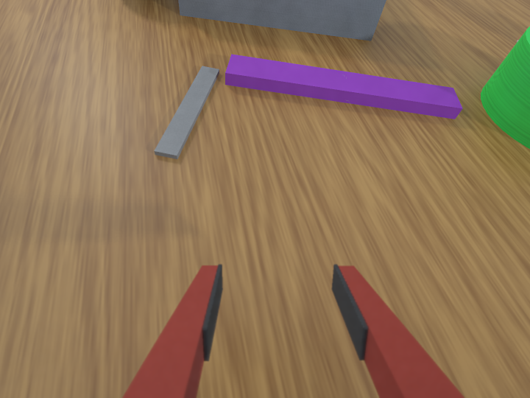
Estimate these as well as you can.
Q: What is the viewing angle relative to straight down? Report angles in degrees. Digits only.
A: 37
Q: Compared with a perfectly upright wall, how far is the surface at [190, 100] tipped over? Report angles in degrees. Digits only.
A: 90
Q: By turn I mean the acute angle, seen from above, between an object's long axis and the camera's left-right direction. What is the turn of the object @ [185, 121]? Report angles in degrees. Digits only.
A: 80
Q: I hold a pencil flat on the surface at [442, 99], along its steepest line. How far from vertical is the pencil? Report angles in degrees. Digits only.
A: 90
